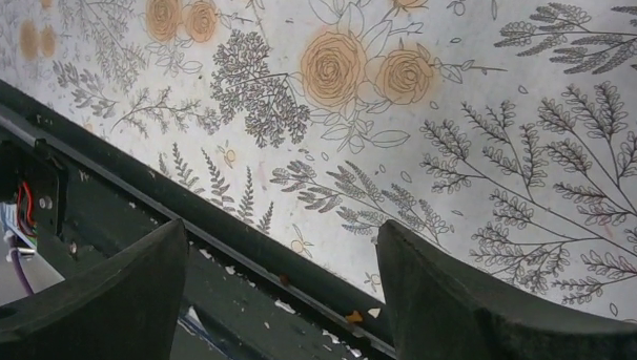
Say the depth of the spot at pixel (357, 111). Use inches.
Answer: 9.3 in.
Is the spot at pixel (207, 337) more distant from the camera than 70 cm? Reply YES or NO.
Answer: NO.
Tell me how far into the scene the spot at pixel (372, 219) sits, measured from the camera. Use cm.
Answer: 24.0 cm.
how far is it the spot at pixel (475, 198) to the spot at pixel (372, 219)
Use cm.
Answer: 5.4 cm.
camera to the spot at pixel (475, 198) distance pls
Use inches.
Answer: 8.2 in.
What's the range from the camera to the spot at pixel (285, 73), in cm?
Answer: 25.8 cm.
